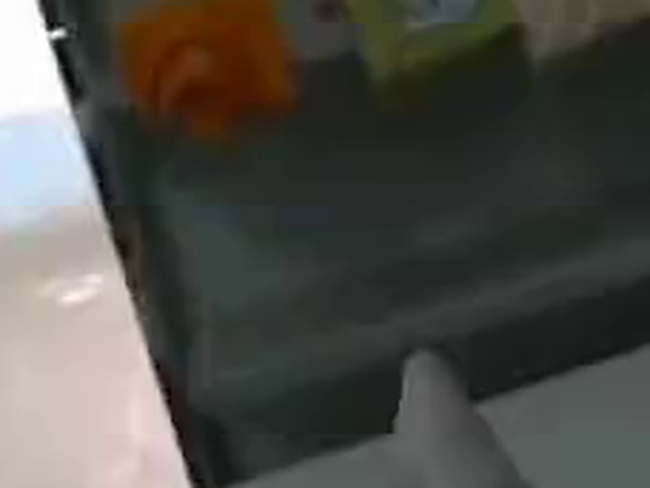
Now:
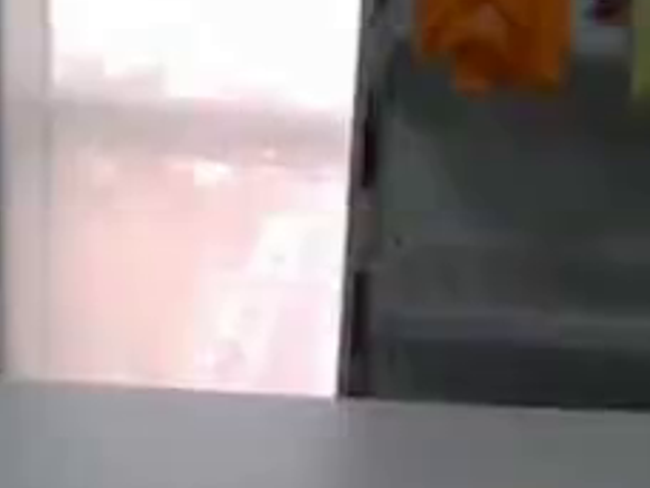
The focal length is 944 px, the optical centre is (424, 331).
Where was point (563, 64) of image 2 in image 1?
[294, 77]
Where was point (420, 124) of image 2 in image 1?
[193, 182]
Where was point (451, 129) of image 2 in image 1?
[227, 177]
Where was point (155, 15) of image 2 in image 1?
out of view
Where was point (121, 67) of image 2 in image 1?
out of view
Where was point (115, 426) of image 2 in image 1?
out of view
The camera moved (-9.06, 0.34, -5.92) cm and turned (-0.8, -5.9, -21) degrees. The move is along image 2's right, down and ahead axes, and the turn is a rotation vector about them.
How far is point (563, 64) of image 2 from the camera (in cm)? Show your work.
In image 1: (294, 77)
Lens distortion: small
Corrected for the turn = (294, 77) rotated by (0.8, 5.9, 21) degrees = (491, 52)
Shift in x = 491 - 563 = -72 px
Pixels from centre = 491 - 424 = 67 px
Depth = (focal length * move right - pixels from centre * move ahead) / shift = (944 * (-9.06) - 67 * (-5.92)) / (-72) = (-8552.64 - (-396.64)) / (-72) = -8156 / (-72) = 113.3 cm
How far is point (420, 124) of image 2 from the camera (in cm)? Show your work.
In image 1: (193, 182)
Lens distortion: small
Corrected for the turn = (193, 182) rotated by (0.8, 5.9, 21) degrees = (361, 117)
Shift in x = 361 - 420 = -59 px
Pixels from centre = 361 - 424 = -63 px
Depth = (focal length * move right - pixels from centre * move ahead) / shift = (944 * (-9.06) - (-63) * (-5.92)) / (-59) = (-8552.64 - 372.96) / (-59) = -8925.6 / (-59) = 151.3 cm
